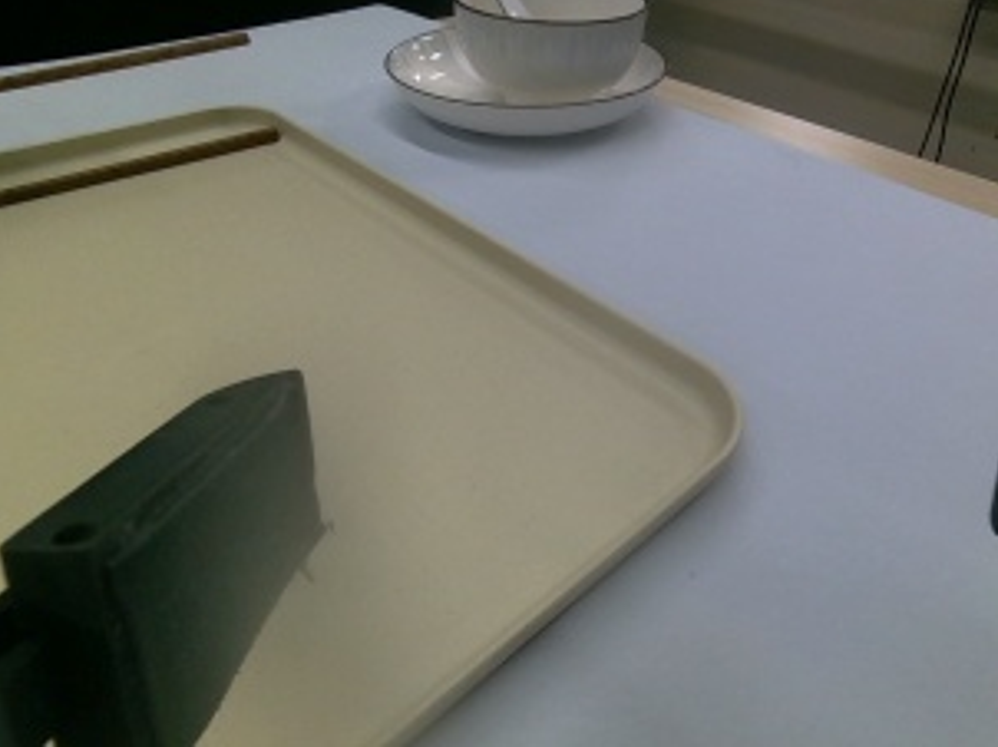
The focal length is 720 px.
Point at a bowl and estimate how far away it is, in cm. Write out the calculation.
Position in the image: (553, 54)
Edges: (457, 38), (642, 38)
Span in pixels = 642 − 457 = 185 px
Real span ≈ 11.0 cm
Distance = focal length × real span ÷ span in pixels = 720 × 11.0 ÷ 185 = 42.8 cm
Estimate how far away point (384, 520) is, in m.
0.214
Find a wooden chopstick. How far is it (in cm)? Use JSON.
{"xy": [77, 180], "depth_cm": 36.5}
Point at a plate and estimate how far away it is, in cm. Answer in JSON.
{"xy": [563, 117], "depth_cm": 41.3}
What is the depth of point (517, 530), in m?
0.213
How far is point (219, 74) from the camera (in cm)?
52.6
